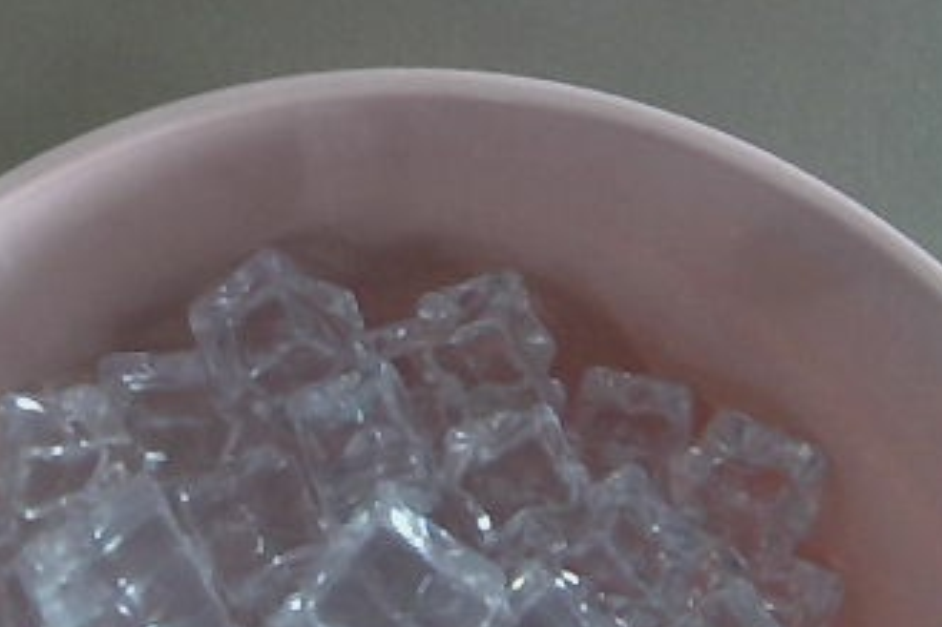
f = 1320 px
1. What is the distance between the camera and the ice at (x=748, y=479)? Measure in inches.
The camera is 8.5 in from the ice at (x=748, y=479).
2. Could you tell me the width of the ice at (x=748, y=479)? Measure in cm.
About 2.2 cm, judging by the image.
